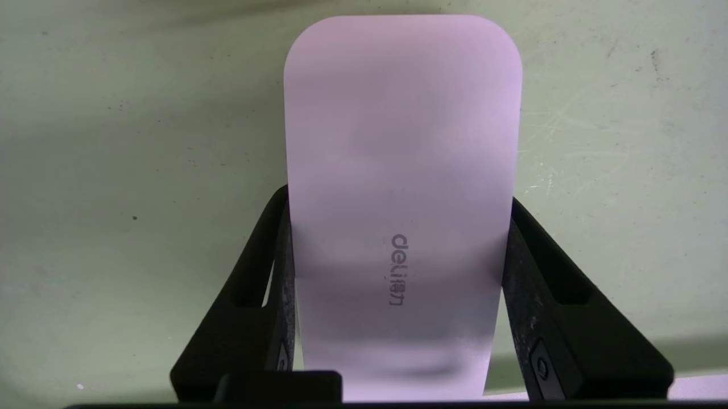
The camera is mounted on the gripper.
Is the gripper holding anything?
Yes, it is holding a smooth, pale pinkish-white object with rounded corners between its two black fingers.
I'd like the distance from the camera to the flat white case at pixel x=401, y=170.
It's 103 mm away.
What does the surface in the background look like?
A pale greenish, scuffed flat surface
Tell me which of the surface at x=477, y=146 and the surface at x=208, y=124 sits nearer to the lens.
Looks like the surface at x=477, y=146.
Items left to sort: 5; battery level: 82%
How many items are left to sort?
There are 5 items left to sort.
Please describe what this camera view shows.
Two black gripper fingers reach in from the bottom and close on the sides of a pale, rounded rectangular object marked with the word "deli" and Chinese characters. Behind it is a light greenish surface with small specks and scratches.
